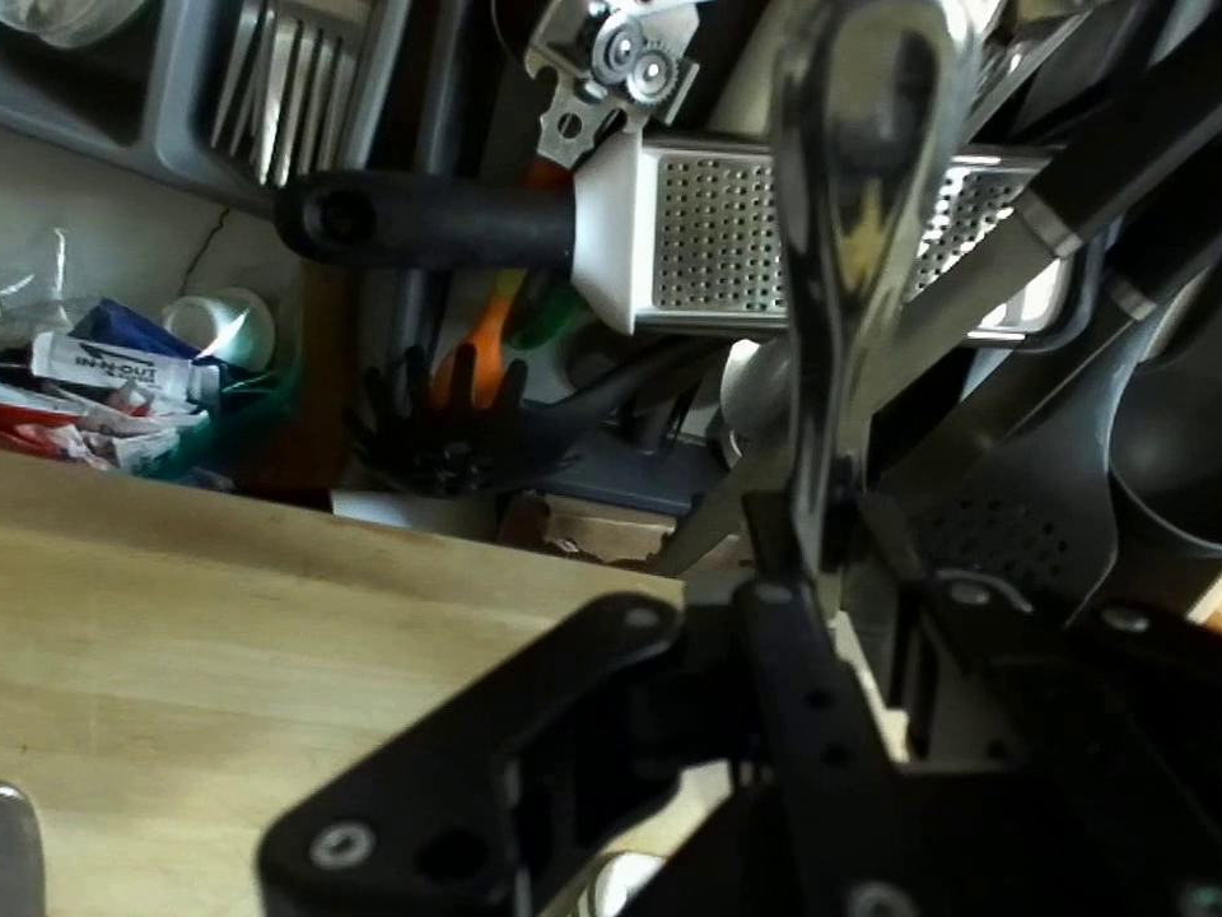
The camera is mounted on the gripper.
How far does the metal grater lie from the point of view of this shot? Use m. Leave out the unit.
0.309
